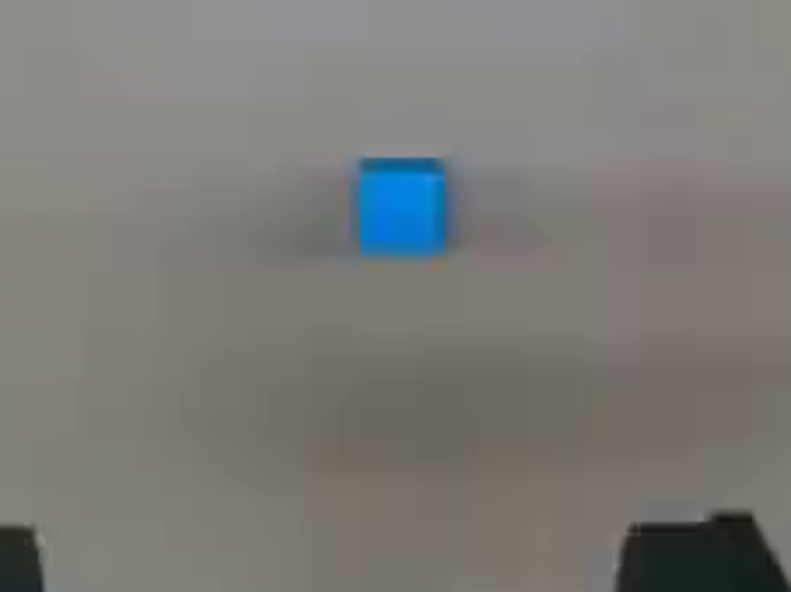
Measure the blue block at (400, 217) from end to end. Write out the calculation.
Real size ≈ 4.2 cm
Edge pixels: (400, 159), (400, 253)
Size in pixels = 253 - 159 = 94 px
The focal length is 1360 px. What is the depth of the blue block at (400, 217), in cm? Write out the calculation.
Depth = focal length × real size / size in pixels = 1360 × 4.2 / 94 = 60.8 cm
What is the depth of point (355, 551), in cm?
63.7
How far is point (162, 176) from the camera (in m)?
0.613
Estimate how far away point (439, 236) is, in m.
0.587
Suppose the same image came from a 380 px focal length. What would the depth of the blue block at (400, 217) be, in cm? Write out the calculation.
Depth = focal length × real size / size in pixels = 380 × 4.2 / 94 = 17.0 cm
